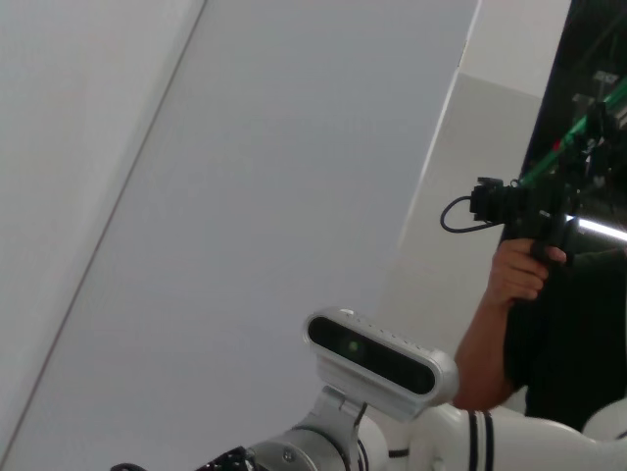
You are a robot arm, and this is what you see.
Looking at this photo, what's the depth of pixel <396, 156>? Use a full sentence.

The distance from the camera to pixel <396, 156> is 82.8cm.

Is pixel <478, 45> nearer to the camera than pixel <337, 251>, or the other way round? Use a full sentence.

Of pixel <478, 45> and pixel <337, 251>, the one nearer the lens is pixel <337, 251>.

Could you figure out which of pixel <110, 271> and pixel <481, 99> is farther away? Use a full sentence.

Comparing pixel <481, 99> and pixel <110, 271>, the more distant object is pixel <481, 99>.

Which object, pixel <208, 98> or pixel <433, 214>, has more distance to the camera? Use a full sentence.

Of pixel <208, 98> and pixel <433, 214>, the camera is farther from pixel <433, 214>.

If I drew a straight line from pixel <481, 99> to pixel <337, 251>, how long would it be? Use a full sentence.

From pixel <481, 99> to pixel <337, 251> it is 114.2cm.

